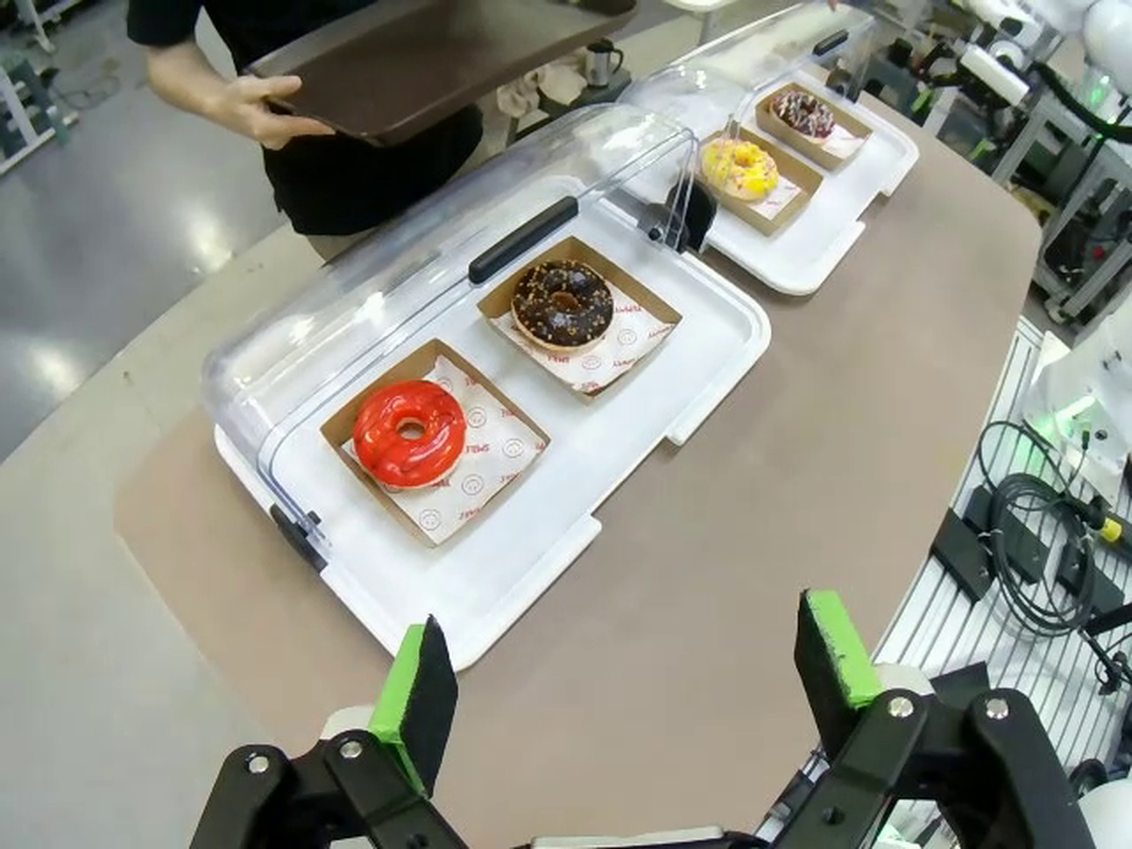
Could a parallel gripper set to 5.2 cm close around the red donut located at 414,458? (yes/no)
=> No.
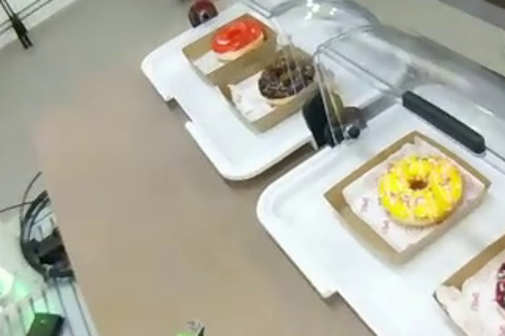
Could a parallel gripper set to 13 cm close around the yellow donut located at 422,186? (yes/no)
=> Yes.
